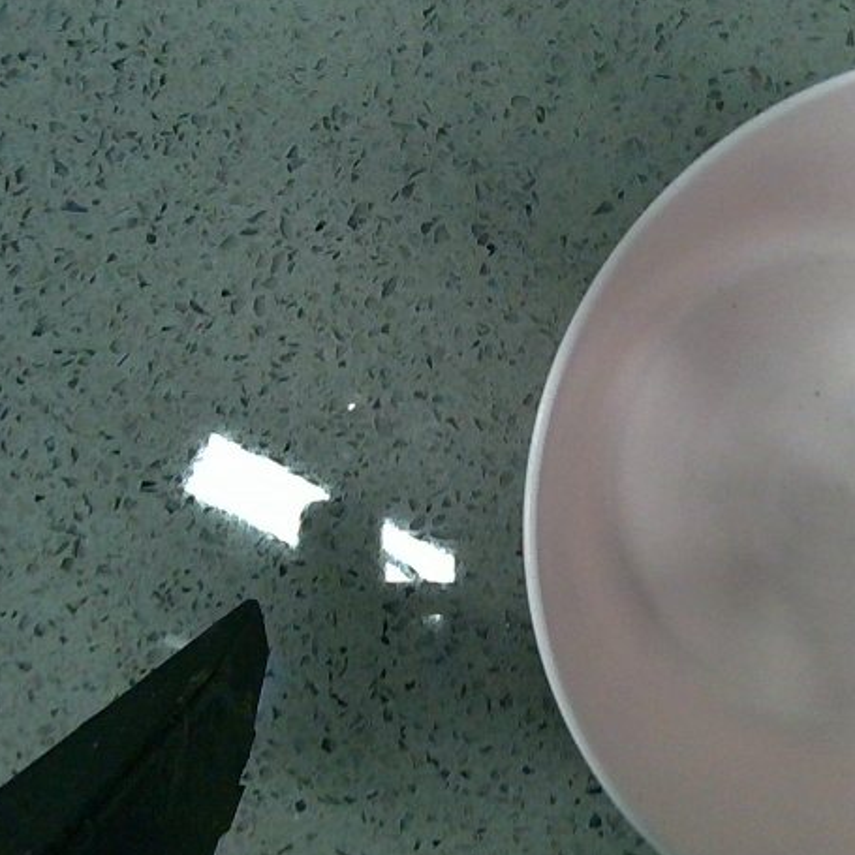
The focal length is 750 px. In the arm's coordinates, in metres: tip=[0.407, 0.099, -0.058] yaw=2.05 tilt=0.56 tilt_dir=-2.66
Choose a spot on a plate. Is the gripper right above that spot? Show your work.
Plate: at (818, 410)
Where the gripper would land: (557, 620)
Offset right in the picture ≈ 0.049 m
Offset up in the picture ≈ 0.032 m
Picture right, in the arm's axes = (cos(yaw), sin(yaw)) = (cos(2.05), sin(2.05)) = (-0.461, 0.887)
Picture up, in the arm's axes = (-sin(yaw), cos(yaw)) = (-0.887, -0.461)
Move = offset right * picture right + offset up * picture up = 0.049 * (-0.461, 0.887) + 0.032 * (-0.887, -0.461) = (-0.051, 0.029) m
Target = tip + move = (0.407, 0.099) + (-0.051, 0.029) = (0.356, 0.128) m
Length of the move = sqrt((-0.051)^2 + 0.029^2) = 0.059 m
Lined up (within 0.02 m)? 0.059 >= 0.02, so no
